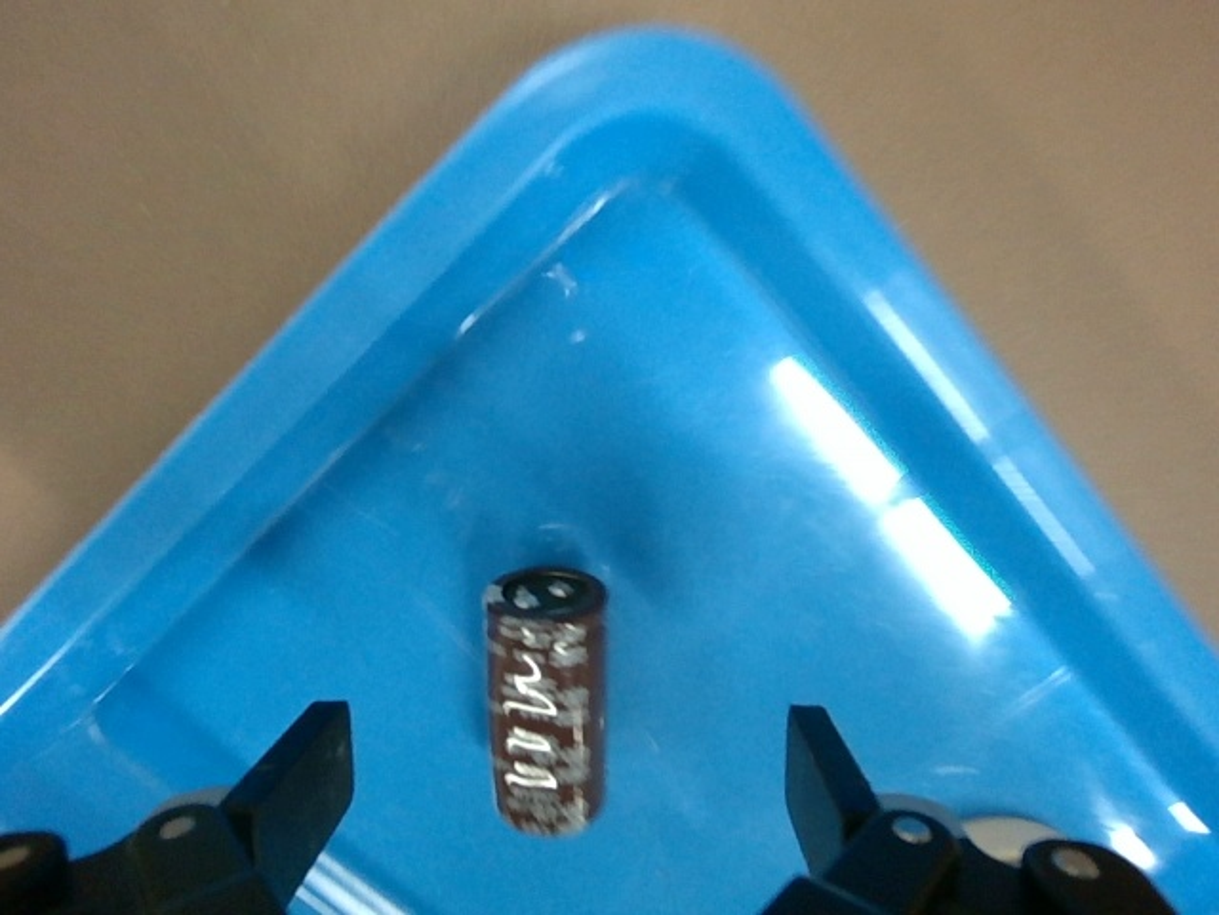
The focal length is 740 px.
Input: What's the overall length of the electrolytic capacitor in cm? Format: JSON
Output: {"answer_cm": 7.1}
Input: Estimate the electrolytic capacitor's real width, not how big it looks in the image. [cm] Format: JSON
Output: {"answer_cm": 2.9}
